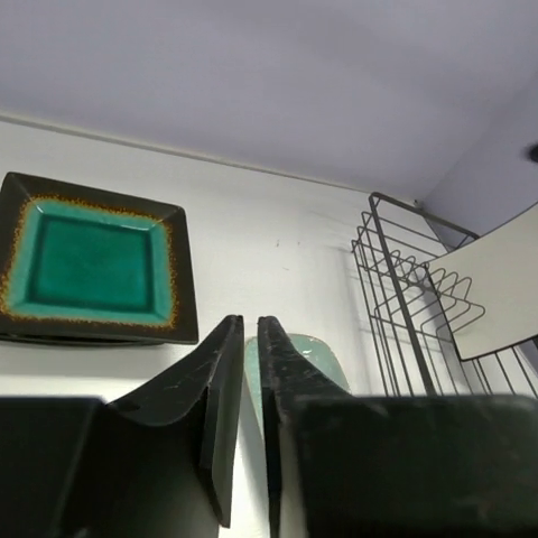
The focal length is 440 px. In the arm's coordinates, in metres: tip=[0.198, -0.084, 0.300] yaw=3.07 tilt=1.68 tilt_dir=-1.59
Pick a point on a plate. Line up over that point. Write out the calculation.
Plate: at (84, 266)
Where the gripper would land: below the picture
Gap right in the picture ≈ -0.084 m
Gap up in the picture ≈ 0.237 m
Picture right, in the arm's axes = (cos(yaw), sin(yaw)) = (cos(3.07), sin(3.07)) = (-0.997, 0.072)
Picture up, in the arm's axes = (-sin(yaw), cos(yaw)) = (-0.072, -0.997)
Move = gap right × picture right + gap up × picture up = -0.084 × (-0.997, 0.072) + 0.237 × (-0.072, -0.997) = (0.067, -0.242) m
New position = tip + move = (0.198, -0.084) + (0.067, -0.242) = (0.265, -0.326) m
Length of the move = √(0.067² + (-0.242)²) = 0.251 m
Lined up before moving (within 0.02 m)? 0.251 ≥ 0.02, so no
